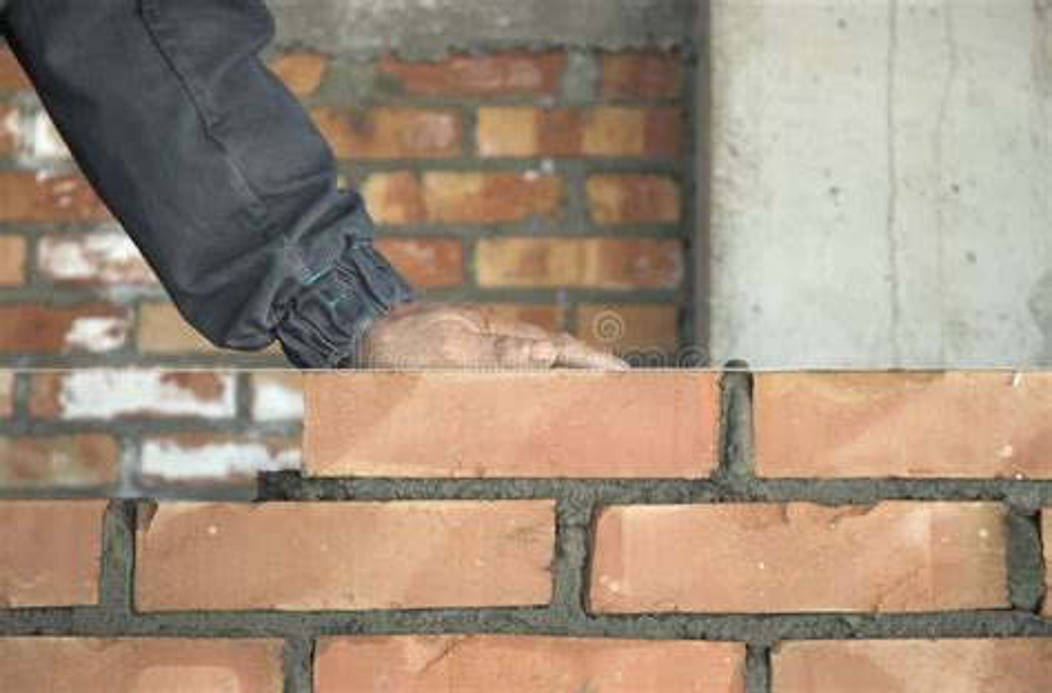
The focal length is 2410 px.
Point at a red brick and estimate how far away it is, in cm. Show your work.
Location: (802, 556)
Edge pixels: (593, 560), (1002, 556)
Apparent span = sqrt((1002 - 593)**2 + (560 - 556)**2) = 409 px
Physical span ~ 24.7 cm
Depth = focal length * physical span / apparent span = 2410 * 24.7 / 409 = 145.5 cm
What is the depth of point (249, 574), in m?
1.46
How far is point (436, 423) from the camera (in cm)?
146.1
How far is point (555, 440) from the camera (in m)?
1.46
